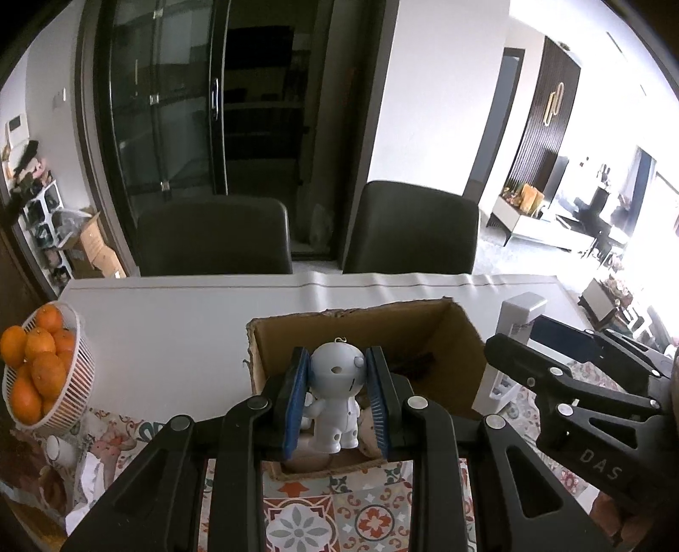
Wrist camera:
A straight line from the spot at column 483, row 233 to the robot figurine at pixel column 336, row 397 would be 275 centimetres long.
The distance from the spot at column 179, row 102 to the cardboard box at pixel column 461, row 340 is 143 centimetres.
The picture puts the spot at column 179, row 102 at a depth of 84 centimetres.
